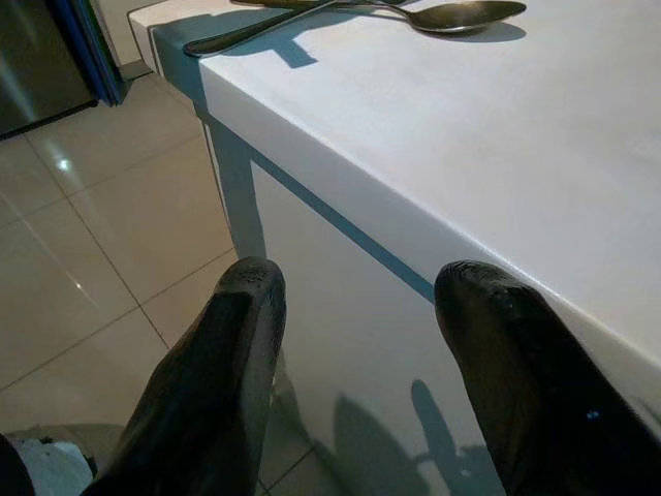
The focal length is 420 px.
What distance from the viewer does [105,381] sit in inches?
35.80

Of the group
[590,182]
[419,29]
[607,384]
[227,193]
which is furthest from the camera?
[227,193]

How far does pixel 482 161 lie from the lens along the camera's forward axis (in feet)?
0.58

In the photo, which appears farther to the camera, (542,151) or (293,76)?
(293,76)

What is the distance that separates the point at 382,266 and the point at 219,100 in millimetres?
139

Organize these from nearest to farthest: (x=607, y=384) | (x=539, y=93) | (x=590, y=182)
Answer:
1. (x=607, y=384)
2. (x=590, y=182)
3. (x=539, y=93)

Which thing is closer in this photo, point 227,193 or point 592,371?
point 592,371

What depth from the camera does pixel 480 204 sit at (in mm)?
161

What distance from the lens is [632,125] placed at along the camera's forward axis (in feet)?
0.63

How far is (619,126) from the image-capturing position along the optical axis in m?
0.19

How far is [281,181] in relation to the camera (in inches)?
11.37

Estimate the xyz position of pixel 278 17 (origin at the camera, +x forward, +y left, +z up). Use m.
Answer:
(0.276, 0.035, 0.150)

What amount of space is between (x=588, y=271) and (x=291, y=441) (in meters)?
0.81

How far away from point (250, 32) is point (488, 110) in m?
0.15

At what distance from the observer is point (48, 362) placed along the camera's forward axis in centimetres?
94.4

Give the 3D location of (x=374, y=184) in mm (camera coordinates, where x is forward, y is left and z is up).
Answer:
(176, -18, 25)

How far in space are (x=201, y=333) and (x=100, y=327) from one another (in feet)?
3.59

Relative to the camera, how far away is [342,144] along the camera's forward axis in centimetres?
18.9

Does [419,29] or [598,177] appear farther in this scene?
[419,29]

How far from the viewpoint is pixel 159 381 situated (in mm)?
62

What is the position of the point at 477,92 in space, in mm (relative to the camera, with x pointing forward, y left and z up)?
(214, -75, 77)

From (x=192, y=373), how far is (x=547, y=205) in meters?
0.15
